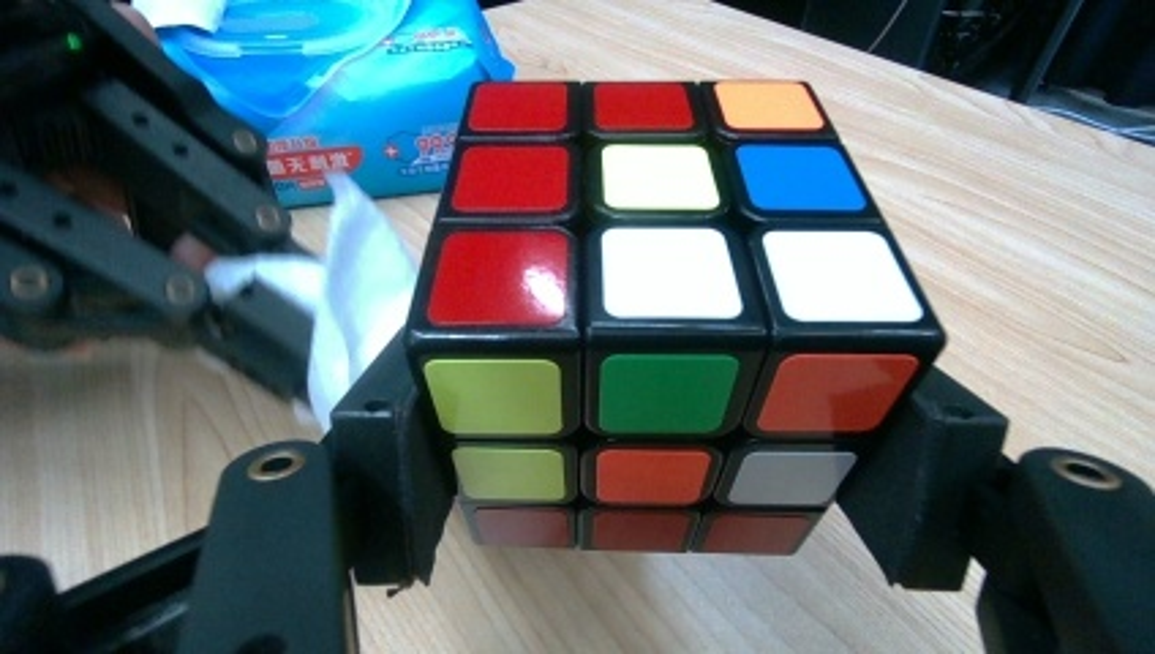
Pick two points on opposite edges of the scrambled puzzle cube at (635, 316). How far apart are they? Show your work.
Physical span ≈ 5.1 cm
Opposite edges: (409, 316), (932, 316)
Apparent span = 932 - 409 = 523 px
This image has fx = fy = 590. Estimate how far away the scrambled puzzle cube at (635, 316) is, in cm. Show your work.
Distance from the camera = focal length * physical span / apparent span = 590 * 5.1 / 523 = 5.8 cm
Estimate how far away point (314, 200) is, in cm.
29.3
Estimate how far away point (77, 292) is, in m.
0.113
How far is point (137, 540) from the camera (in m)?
0.175
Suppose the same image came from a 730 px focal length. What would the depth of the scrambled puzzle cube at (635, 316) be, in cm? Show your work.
Distance from the camera = focal length * physical span / apparent span = 730 * 5.1 / 523 = 7.1 cm
